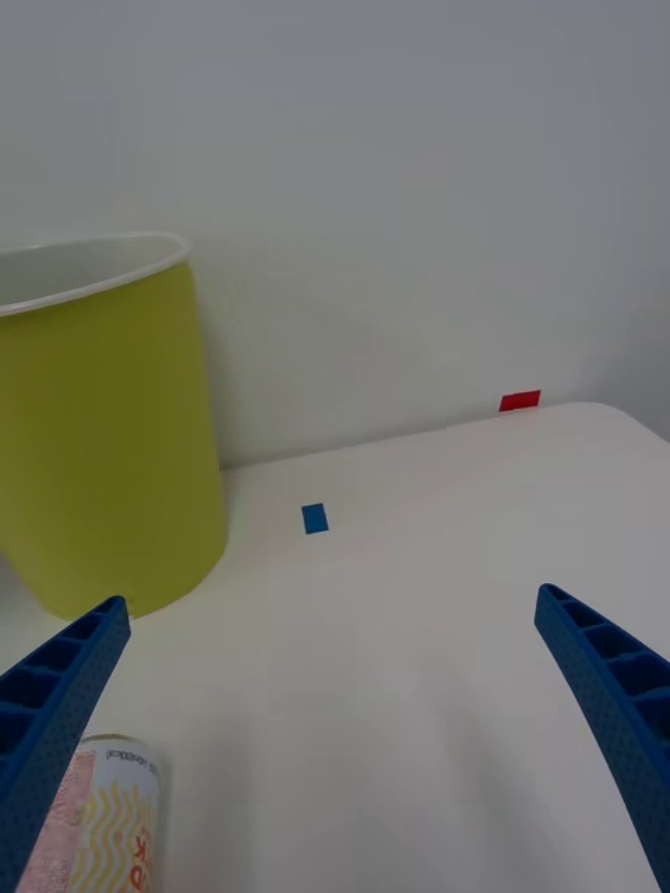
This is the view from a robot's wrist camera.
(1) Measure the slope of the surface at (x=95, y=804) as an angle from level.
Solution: Roughly 21 deg
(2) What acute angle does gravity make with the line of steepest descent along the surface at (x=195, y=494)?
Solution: Roughly 6 deg
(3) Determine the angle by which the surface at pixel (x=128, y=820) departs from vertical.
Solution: Roughly 38 deg
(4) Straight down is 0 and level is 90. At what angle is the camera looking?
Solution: Roughly 59 deg
